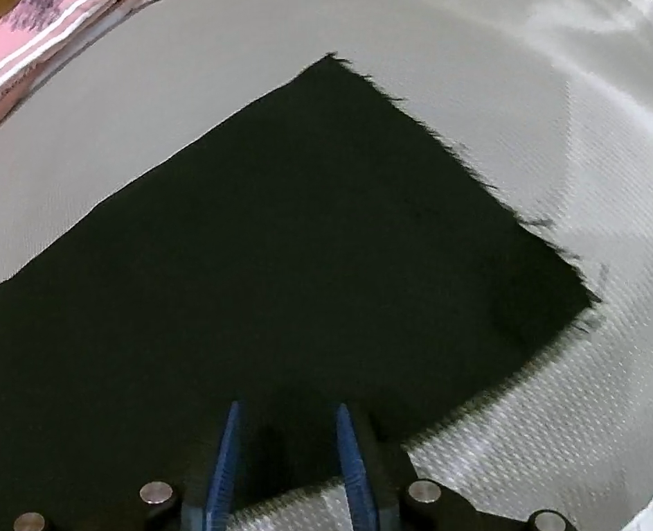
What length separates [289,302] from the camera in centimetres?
16.6

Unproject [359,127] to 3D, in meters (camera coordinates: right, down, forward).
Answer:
(0.017, -0.068, 0.206)

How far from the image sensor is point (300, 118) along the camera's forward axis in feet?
0.720

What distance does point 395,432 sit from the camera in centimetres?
13.2

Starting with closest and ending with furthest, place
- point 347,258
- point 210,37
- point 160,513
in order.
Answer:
point 160,513 → point 347,258 → point 210,37

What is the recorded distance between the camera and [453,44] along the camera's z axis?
22.2cm

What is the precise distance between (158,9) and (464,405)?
49.5cm

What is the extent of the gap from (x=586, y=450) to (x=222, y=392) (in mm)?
134

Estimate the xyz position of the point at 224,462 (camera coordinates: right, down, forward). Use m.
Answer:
(-0.023, 0.046, 0.090)

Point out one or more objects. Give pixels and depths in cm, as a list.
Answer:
- pants (260,247): 18.3 cm
- frayed hem (467,164): 17.8 cm

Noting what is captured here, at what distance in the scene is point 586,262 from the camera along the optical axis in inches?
5.63

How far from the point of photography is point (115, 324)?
184mm

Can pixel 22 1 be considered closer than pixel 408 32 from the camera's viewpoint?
No

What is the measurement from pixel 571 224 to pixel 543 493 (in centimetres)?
10.1

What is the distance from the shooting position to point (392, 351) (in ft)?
0.478

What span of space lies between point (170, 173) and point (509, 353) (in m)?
0.193

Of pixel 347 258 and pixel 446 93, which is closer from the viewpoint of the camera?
pixel 347 258

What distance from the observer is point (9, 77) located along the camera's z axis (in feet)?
1.242
